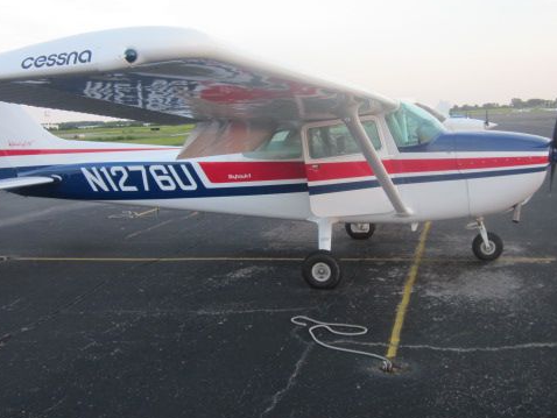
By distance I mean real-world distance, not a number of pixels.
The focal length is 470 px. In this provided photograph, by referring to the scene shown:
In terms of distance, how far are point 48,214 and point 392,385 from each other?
1129 centimetres

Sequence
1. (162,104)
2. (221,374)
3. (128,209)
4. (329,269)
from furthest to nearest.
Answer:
1. (128,209)
2. (329,269)
3. (162,104)
4. (221,374)

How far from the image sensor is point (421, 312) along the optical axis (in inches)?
187

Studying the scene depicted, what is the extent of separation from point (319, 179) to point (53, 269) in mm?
4442

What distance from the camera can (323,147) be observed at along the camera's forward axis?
19.6 feet

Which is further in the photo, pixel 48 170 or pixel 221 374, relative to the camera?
pixel 48 170

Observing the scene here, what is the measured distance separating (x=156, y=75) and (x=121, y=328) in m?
2.88

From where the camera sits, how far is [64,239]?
9.52 m

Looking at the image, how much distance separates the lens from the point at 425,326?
4422 mm

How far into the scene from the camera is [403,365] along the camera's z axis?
149 inches

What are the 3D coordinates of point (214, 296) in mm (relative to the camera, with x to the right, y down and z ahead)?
(-757, 1050, 5756)

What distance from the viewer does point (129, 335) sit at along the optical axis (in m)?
4.85

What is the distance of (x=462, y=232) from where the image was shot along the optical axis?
7.83m

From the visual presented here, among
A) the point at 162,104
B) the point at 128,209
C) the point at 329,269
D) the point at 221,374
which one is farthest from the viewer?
the point at 128,209

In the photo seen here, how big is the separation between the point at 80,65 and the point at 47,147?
19.4ft

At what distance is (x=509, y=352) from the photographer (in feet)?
12.5

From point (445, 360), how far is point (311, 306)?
171 centimetres

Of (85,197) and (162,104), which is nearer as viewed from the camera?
(162,104)

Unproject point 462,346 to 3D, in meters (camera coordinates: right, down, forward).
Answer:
(1.58, 1.18, 3.99)

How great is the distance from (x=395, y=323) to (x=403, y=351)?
566mm

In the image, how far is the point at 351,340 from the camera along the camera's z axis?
428cm

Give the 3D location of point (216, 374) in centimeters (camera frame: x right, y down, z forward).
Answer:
(-50, 135, 393)

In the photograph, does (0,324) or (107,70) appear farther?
(0,324)
